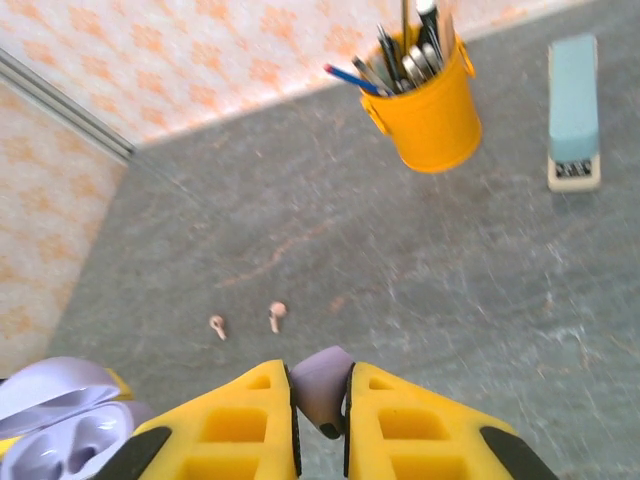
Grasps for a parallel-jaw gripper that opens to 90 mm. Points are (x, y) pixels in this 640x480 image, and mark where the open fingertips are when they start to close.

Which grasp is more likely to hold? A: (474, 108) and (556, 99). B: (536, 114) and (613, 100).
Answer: B

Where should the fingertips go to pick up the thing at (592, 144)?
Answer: [[537, 112], [611, 100]]

